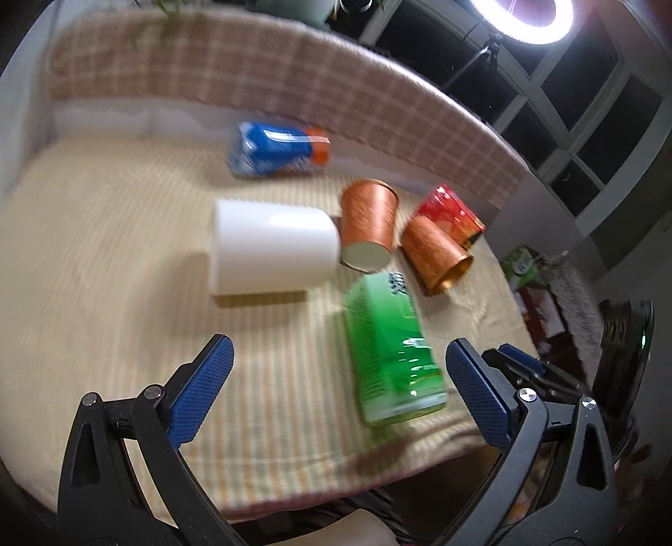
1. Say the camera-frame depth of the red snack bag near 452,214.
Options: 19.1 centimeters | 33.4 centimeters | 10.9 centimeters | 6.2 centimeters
33.4 centimeters
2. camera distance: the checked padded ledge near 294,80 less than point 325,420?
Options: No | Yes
No
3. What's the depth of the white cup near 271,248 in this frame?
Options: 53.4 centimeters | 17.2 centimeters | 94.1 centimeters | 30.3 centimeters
17.2 centimeters
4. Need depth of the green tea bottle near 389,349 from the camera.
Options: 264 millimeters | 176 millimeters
176 millimeters
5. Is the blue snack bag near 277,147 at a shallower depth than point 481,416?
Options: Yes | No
No
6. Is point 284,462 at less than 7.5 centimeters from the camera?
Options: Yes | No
No
